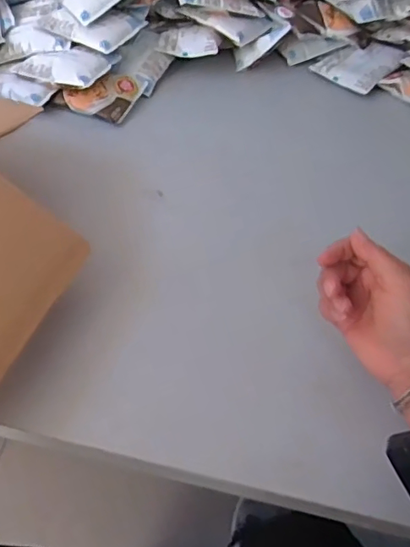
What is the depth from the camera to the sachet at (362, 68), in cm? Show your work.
Edges: (309, 68), (404, 54)
Actual size across the view ≈ 14.4 cm
Apparent size = √((404 − 309)² + (68 − 54)²) = 96 px
Focal length ≈ 540 px
Distance from the camera = focal length × actual size / apparent size = 540 × 14.4 / 96 = 81.0 cm
